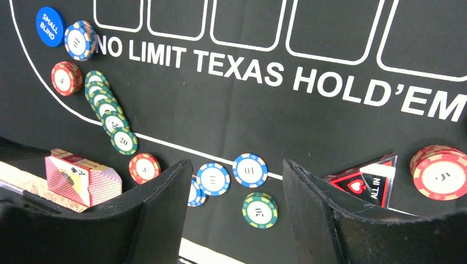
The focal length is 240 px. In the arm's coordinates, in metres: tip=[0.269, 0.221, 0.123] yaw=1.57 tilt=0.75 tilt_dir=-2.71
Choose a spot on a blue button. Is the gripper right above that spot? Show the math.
Blue button: at (49, 18)
Where the gripper would land: (273, 145)
Error right in the image ≈ -0.293 m
Error up in the image ≈ 0.151 m
Image right, in the arm's axes = (cos(yaw), sin(yaw)) = (cos(1.57), sin(1.57)) = (0.001, 1.000)
Image up, in the arm's axes = (-sin(yaw), cos(yaw)) = (-1.000, 0.001)
Move = error right * image right + error up * image up = -0.293 * (0.001, 1.000) + 0.151 * (-1.000, 0.001) = (-0.151, -0.293) m
Goal = tip + move = (0.269, 0.221) + (-0.151, -0.293) = (0.118, -0.072) m
Distance to move = sqrt((-0.151)^2 + (-0.293)^2) = 0.330 m
Lined up (within 0.02 m)? 0.330 >= 0.02, so no
